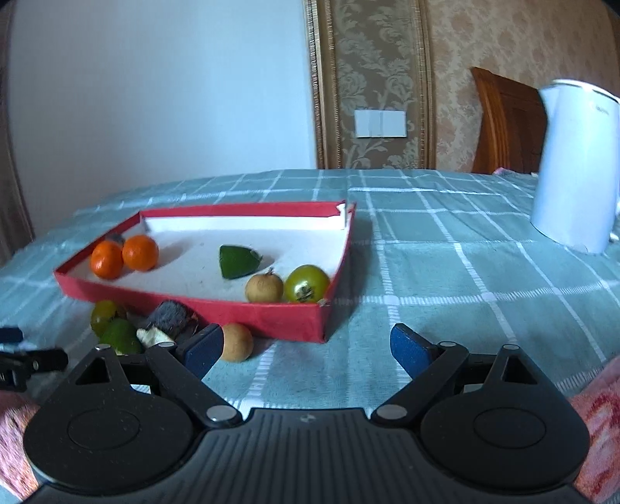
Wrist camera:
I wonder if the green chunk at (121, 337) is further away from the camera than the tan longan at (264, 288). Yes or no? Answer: no
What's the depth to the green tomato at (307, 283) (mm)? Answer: 204 mm
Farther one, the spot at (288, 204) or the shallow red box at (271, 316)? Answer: the spot at (288, 204)
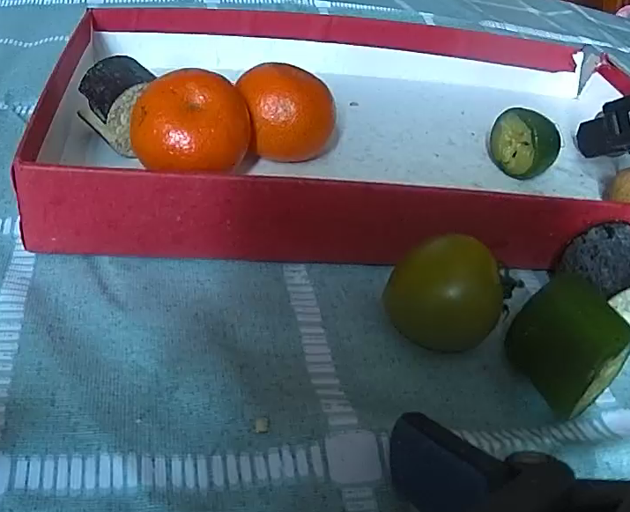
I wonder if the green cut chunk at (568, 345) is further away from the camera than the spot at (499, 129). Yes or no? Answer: no
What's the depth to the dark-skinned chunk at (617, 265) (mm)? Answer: 196 mm
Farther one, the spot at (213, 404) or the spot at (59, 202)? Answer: the spot at (59, 202)
